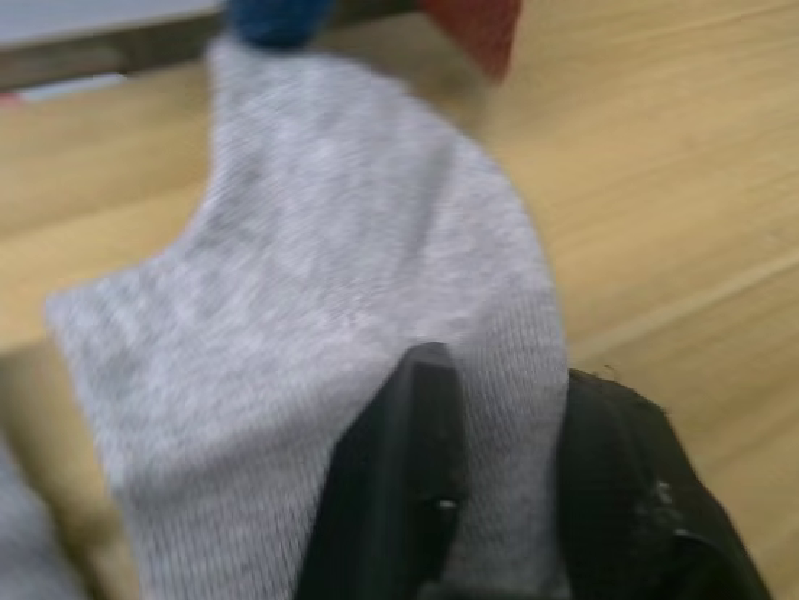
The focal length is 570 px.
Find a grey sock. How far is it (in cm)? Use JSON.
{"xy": [355, 235], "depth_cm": 11.0}
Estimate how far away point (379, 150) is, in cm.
11.8
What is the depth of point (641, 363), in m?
0.121
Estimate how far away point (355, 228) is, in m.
0.111
